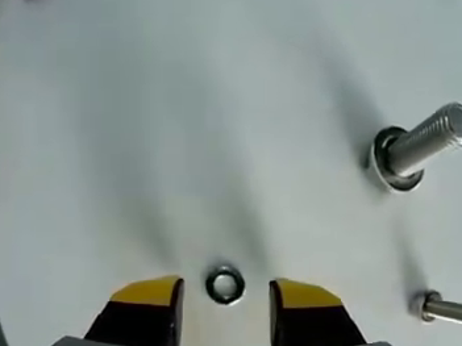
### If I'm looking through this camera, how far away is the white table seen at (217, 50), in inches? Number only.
6.8

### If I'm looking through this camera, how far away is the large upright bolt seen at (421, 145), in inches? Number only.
3.9

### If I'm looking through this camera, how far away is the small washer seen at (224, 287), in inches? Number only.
5.1

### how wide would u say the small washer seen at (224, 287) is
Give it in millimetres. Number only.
19

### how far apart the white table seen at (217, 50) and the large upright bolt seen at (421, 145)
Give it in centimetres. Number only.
13.3

